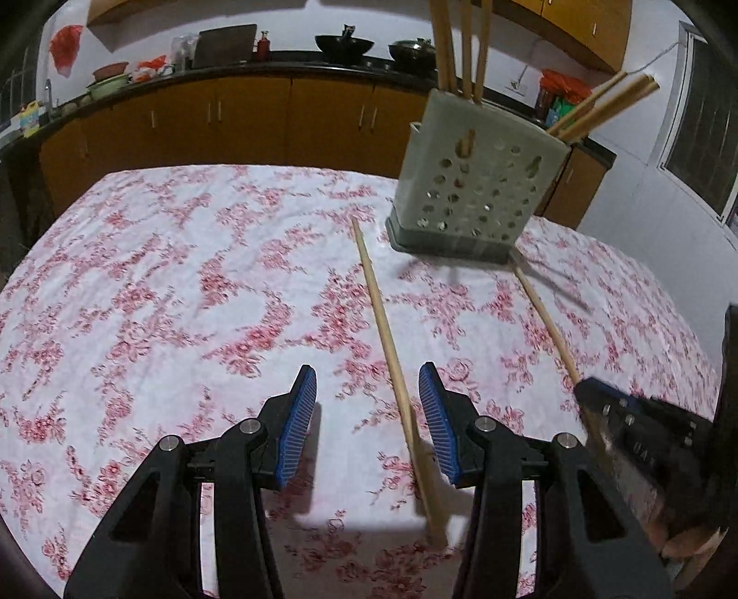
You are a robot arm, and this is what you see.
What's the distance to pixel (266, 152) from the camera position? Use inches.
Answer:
48.7
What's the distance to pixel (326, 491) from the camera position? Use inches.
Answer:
4.5
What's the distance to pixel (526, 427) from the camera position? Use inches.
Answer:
6.0
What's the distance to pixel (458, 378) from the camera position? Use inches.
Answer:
6.8
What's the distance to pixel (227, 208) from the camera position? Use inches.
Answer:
10.2
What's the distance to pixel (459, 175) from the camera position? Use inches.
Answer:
8.0
